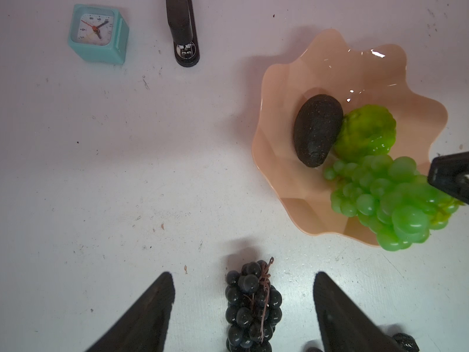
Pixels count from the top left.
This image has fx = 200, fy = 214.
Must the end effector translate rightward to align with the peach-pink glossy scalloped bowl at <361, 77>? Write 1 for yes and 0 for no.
1
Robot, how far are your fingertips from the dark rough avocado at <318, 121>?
21.0 cm.
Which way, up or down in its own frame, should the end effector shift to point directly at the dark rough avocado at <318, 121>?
Up.
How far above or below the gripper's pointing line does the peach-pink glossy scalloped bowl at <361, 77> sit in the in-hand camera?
7.6 cm up.
